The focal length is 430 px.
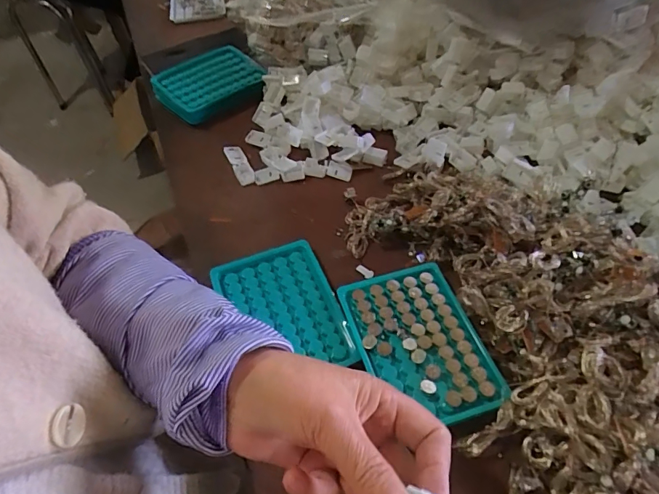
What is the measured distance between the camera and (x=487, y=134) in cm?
49.9

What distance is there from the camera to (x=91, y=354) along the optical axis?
258 mm

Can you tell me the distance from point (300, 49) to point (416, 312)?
0.397m

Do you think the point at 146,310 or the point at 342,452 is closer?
the point at 342,452

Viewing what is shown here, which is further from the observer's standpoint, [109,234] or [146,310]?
[109,234]

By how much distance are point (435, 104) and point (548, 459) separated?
0.394 m

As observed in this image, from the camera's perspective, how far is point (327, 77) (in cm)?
53.3

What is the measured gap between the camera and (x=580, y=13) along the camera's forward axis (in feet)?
1.510

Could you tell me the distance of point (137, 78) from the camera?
1.827 meters

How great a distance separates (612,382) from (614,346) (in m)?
0.030

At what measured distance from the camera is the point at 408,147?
0.514 meters

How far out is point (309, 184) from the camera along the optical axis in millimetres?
489

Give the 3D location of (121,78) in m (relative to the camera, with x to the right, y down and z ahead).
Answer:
(-0.926, -0.749, 1.916)

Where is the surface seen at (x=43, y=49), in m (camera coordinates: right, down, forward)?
(-1.380, -0.957, 2.079)

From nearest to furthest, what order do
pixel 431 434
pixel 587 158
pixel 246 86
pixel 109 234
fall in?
1. pixel 431 434
2. pixel 109 234
3. pixel 587 158
4. pixel 246 86

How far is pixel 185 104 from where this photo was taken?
0.566 m

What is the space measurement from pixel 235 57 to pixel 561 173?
1.503 feet

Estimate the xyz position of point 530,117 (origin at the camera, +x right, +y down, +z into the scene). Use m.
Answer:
(0.237, -0.153, 0.507)

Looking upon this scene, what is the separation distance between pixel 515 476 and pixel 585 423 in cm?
5.9

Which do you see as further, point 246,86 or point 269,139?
point 246,86

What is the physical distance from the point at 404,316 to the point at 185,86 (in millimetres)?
441

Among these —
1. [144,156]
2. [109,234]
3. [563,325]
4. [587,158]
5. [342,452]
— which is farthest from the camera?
[144,156]

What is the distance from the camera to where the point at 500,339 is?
0.338 m
